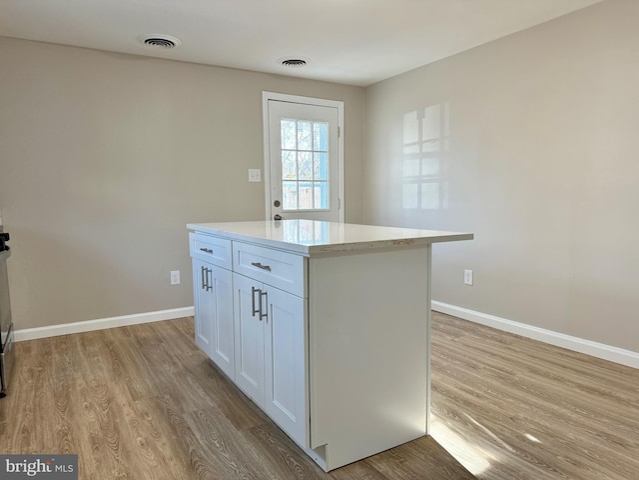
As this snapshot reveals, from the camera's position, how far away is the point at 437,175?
147 inches

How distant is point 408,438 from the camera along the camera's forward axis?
1.81m

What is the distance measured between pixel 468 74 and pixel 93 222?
313 centimetres

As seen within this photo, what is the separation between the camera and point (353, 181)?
4.58 m

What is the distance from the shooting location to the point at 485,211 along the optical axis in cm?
335

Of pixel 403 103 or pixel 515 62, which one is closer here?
pixel 515 62

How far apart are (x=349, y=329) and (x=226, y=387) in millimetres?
1041

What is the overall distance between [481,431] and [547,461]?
0.27 m

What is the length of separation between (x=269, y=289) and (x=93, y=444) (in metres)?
0.97

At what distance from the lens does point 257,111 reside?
155 inches

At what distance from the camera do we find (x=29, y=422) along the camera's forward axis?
6.43ft

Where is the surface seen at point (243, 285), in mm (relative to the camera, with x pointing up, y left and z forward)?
(-213, 358, 2041)

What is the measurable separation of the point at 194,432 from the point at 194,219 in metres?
2.17

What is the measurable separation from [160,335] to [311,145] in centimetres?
223

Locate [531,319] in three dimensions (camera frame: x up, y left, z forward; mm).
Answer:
(-564, -1507, 3092)

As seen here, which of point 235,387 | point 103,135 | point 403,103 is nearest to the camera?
point 235,387

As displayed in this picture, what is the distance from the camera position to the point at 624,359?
258 cm

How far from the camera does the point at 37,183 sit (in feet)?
10.3

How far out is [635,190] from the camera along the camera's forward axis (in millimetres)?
2494

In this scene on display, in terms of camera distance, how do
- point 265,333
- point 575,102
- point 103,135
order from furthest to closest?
point 103,135
point 575,102
point 265,333

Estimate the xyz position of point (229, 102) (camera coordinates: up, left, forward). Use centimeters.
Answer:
(120, 79, 381)

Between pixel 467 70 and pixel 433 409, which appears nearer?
pixel 433 409

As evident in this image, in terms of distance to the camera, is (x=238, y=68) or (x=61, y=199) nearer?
(x=61, y=199)
